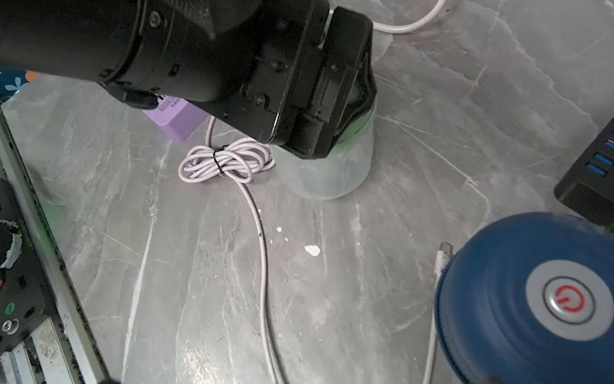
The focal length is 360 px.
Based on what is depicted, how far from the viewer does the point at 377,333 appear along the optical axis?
0.856 ft

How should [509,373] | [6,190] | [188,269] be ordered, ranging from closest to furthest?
[509,373] < [188,269] < [6,190]

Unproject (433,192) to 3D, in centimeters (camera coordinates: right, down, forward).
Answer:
(10.3, 0.1, 29.9)

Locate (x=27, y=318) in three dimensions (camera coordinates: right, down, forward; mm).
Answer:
(-263, 111, 319)

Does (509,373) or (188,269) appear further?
(188,269)

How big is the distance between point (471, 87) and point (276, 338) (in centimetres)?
26.8

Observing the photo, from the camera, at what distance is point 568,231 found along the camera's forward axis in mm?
158

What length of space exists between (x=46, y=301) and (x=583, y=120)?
0.495 metres

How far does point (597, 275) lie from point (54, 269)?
0.431m

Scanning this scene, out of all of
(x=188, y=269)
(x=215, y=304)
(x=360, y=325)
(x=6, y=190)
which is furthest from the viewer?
(x=6, y=190)

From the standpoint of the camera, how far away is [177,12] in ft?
0.431

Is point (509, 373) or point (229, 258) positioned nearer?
point (509, 373)

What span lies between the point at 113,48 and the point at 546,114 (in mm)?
325

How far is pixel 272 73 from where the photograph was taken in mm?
158

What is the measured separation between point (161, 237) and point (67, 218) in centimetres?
13.0

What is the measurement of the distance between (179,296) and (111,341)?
70mm

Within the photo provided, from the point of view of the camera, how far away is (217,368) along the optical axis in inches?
10.79

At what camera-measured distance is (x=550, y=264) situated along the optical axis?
153 mm

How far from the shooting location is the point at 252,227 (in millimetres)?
322

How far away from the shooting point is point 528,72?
12.92 inches

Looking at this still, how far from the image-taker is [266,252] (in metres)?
0.308

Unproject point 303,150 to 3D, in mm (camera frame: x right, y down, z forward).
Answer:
(-2, -19, 176)
